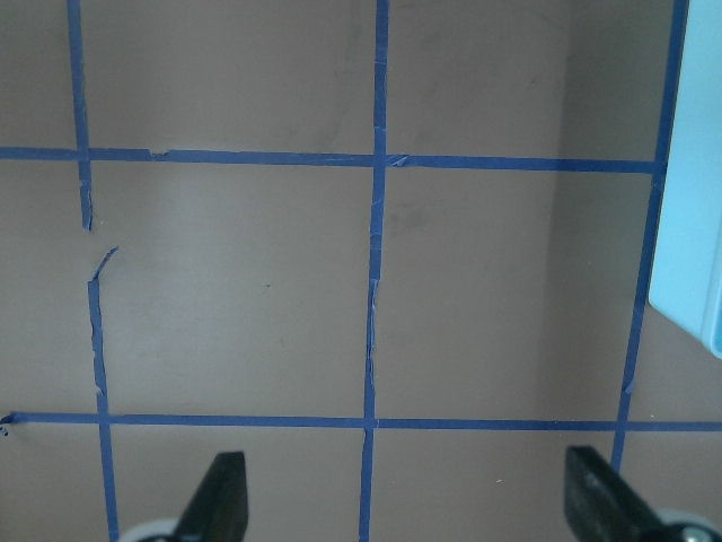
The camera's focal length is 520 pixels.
Input: Quick check: how far is the spot at pixel column 578, row 158 from the spot at pixel column 26, row 238?
A: 21.7 cm B: 47.6 cm
Output: B
Input: 32 cm — is the spot at pixel column 584, row 429 closer than that to the camera?
A: No B: Yes
Output: A
Input: Need depth of the spot at pixel column 129, row 142 from the camera.
A: 205.6 cm B: 94.5 cm C: 20.0 cm D: 43.4 cm
Output: D
Input: Let me check the distance from the spot at pixel column 584, row 429 to the spot at pixel column 524, row 136.
A: 41.7 cm B: 28.1 cm
Output: B
